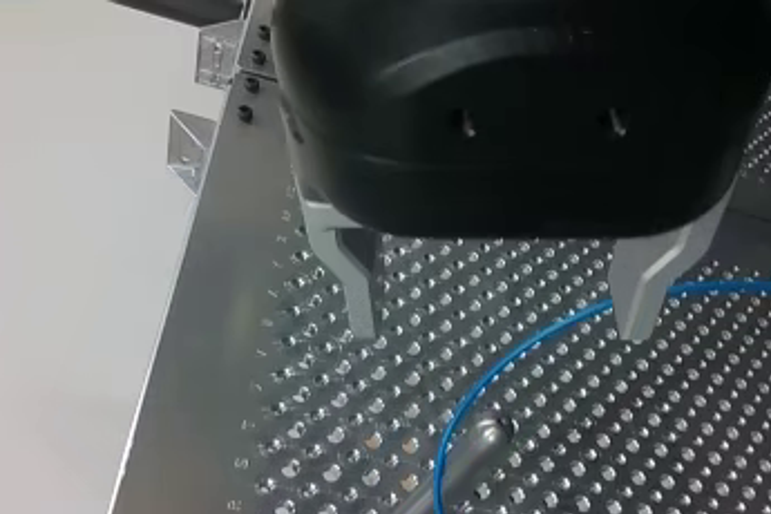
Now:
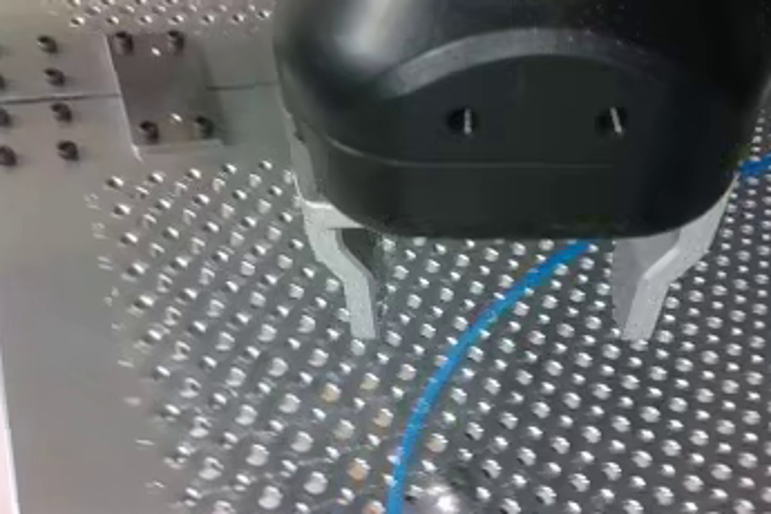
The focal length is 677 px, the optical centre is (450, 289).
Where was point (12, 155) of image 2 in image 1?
[250, 114]
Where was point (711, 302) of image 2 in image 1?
[770, 452]
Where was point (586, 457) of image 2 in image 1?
out of view
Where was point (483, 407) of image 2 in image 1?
[531, 450]
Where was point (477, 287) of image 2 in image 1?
[563, 351]
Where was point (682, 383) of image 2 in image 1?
[716, 508]
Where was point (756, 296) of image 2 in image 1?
out of view
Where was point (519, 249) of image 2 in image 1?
[611, 336]
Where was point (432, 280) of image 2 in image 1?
[527, 331]
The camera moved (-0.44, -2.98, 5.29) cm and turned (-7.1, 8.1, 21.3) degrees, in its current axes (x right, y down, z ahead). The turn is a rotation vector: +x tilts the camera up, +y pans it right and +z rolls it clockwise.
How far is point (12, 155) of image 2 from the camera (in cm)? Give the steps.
Same point in image 1: (250, 114)
Lens distortion: small
With the camera's turn undone = (250, 114) rotated by (7.1, -8.1, -21.3) degrees = (61, 122)
Parallax in x = 61 - 12 = 49 px
Pixels from centre = 61 - 450 = -389 px
Depth = (focal length · move right - pixels from centre · move ahead) / parallax = (677 · (-0.44) - (-389) · 5.29) / 49 = (-297.88 - (-2057.81)) / 49 = 1759.93 / 49 = 35.9 cm
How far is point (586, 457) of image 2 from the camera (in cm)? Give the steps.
Same point in image 1: out of view, so can't triangulate
Depth ≈ 34.7 cm
